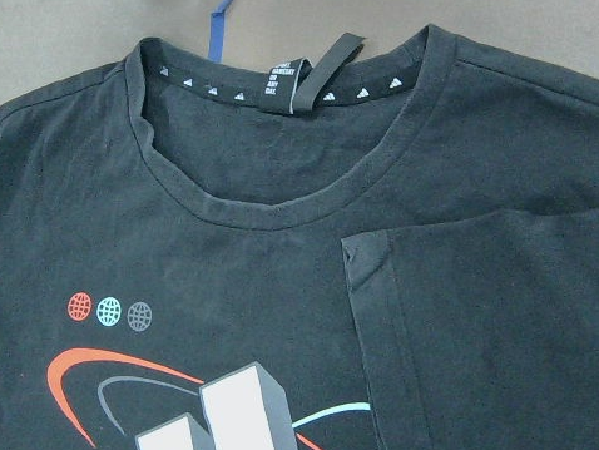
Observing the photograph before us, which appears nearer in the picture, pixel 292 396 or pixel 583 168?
pixel 583 168

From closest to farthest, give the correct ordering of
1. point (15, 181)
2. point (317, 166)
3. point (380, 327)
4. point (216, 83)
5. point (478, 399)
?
point (478, 399) → point (380, 327) → point (317, 166) → point (216, 83) → point (15, 181)

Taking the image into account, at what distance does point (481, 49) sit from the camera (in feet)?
1.02

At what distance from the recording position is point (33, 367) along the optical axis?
37.0 cm

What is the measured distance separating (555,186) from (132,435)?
0.27 metres

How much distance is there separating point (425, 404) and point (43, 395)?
23.7 centimetres

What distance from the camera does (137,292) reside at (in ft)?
1.17

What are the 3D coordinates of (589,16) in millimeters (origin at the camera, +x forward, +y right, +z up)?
(305, 150, 108)

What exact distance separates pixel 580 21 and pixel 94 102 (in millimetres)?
300

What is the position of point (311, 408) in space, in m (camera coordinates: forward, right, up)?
(0.313, 0.006, -0.097)

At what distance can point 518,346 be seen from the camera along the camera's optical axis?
28.3 centimetres

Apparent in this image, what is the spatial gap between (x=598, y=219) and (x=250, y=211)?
180 millimetres

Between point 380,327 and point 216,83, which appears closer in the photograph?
point 380,327

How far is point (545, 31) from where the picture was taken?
31.1 cm

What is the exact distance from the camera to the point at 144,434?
33.9 cm

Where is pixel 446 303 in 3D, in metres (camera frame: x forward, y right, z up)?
(0.298, 0.074, -0.040)

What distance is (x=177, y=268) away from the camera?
0.35 meters

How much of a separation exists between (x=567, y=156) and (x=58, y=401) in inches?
12.83

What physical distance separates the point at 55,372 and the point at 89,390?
0.093 ft

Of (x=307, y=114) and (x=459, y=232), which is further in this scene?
(x=307, y=114)

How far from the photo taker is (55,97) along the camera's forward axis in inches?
15.87

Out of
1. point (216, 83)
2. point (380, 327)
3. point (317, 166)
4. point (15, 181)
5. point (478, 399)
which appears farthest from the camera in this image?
point (15, 181)

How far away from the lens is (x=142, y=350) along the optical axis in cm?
35.0
